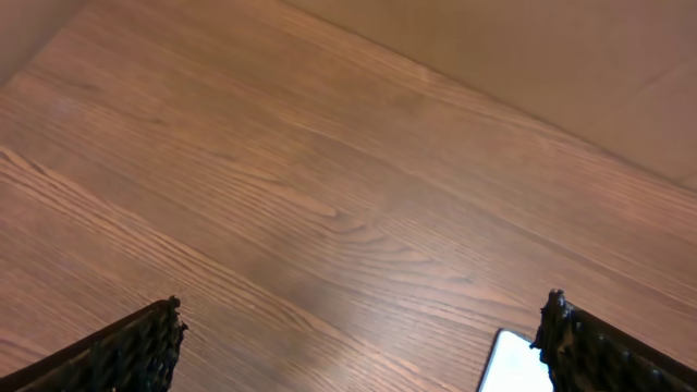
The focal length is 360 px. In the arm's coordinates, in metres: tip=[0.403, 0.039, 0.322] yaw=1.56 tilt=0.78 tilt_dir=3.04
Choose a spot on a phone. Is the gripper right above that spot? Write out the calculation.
Phone: pixel (516, 371)
Spot straight below the gripper: (321, 315)
Offset right in the picture: about 0.221 m
Offset up in the picture: about -0.059 m
Picture right, in the arm's axes = (cos(yaw), sin(yaw)) = (cos(1.56), sin(1.56)) = (0.011, 1.000)
Picture up, in the arm's axes = (-sin(yaw), cos(yaw)) = (-1.000, 0.011)
Move = offset right * picture right + offset up * picture up = 0.221 * (0.011, 1.000) + (-0.059) * (-1.000, 0.011) = (0.061, 0.220) m
Goal = tip + move = (0.403, 0.039) + (0.061, 0.220) = (0.464, 0.259) m
Distance to move = sqrt(0.061^2 + 0.220^2) = 0.228 m
Lined up (within 0.02 m)? 0.228 >= 0.02, so no
